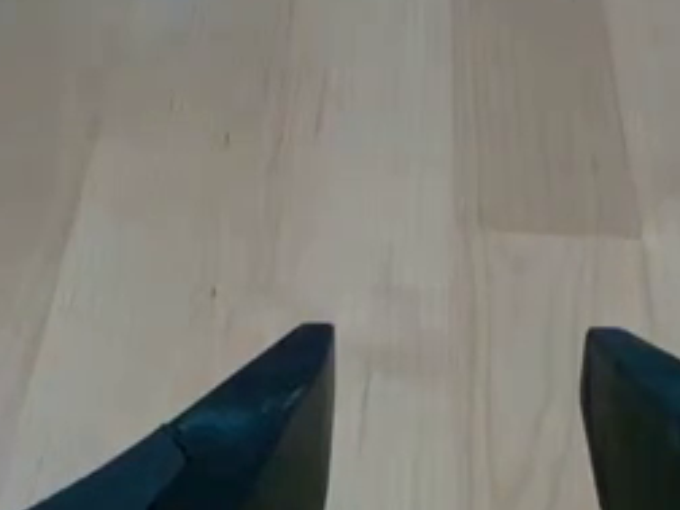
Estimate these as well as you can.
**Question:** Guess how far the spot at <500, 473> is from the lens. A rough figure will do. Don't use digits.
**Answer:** Seven inches.

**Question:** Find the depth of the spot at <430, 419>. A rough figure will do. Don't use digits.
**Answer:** Seven inches.

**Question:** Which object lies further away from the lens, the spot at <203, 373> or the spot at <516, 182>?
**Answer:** The spot at <516, 182>.

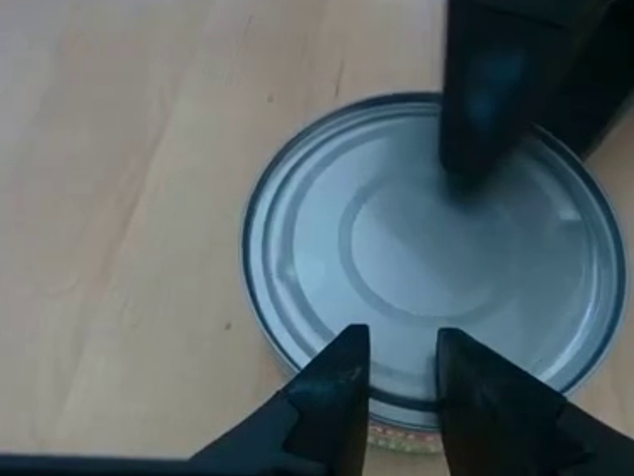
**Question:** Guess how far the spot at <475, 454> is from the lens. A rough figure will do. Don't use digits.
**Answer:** Three inches.

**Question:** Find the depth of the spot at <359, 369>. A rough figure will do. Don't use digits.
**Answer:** Three inches.

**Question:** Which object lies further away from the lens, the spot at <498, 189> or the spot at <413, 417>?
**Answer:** The spot at <498, 189>.

